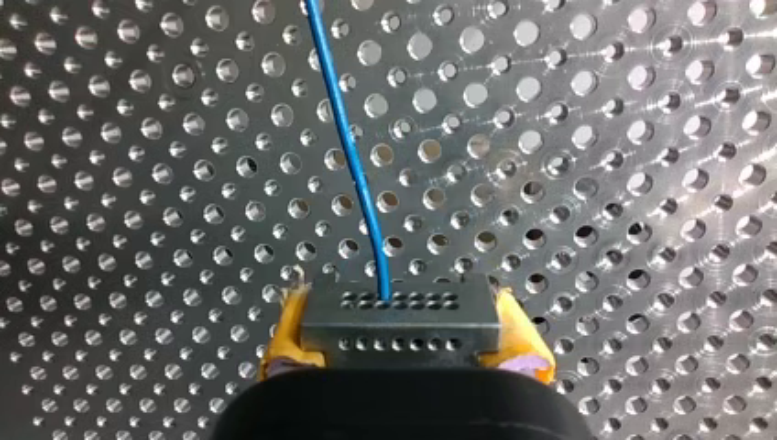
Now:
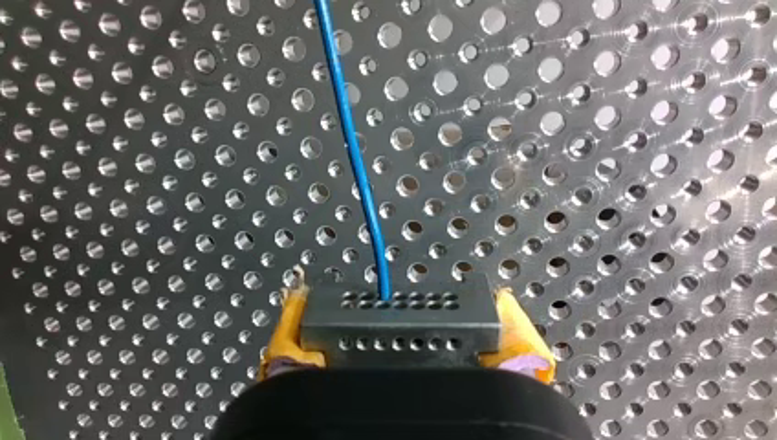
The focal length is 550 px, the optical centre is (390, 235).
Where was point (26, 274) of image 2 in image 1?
[0, 288]
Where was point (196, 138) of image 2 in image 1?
[175, 152]
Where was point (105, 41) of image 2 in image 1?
[81, 54]
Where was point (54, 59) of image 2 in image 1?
[29, 71]
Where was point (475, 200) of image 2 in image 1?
[455, 217]
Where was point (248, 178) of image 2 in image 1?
[227, 193]
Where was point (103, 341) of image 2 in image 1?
[79, 356]
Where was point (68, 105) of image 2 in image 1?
[44, 118]
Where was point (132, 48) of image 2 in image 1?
[109, 61]
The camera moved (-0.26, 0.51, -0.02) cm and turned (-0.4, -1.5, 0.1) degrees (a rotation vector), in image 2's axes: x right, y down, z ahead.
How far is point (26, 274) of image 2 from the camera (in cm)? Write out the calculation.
Match in image 1: (0, 288)
Lens distortion: small
With the camera's turn undone = (0, 288) rotated by (0.4, 1.5, -0.1) degrees = (22, 284)
Parallax in y = 284 - 274 = 10 px
Pixels from centre = 284 - 235 = 49 px
Depth = (focal length · move down - pixels from centre · move ahead) / parallax = (550 · 0.51 - 49 · (-0.02)) / 10 = (280.5 - (-0.98)) / 10 = 281.48 / 10 = 28.1 cm
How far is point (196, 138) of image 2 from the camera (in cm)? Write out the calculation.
Match in image 1: (175, 152)
Lens distortion: small
With the camera's turn undone = (175, 152) rotated by (0.4, 1.5, -0.1) degrees = (191, 149)
Parallax in y = 149 - 138 = 11 px
Pixels from centre = 149 - 235 = -86 px
Depth = (focal length · move down - pixels from centre · move ahead) / parallax = (550 · 0.51 - (-86) · (-0.02)) / 11 = (280.5 - 1.72) / 11 = 278.78 / 11 = 25.3 cm
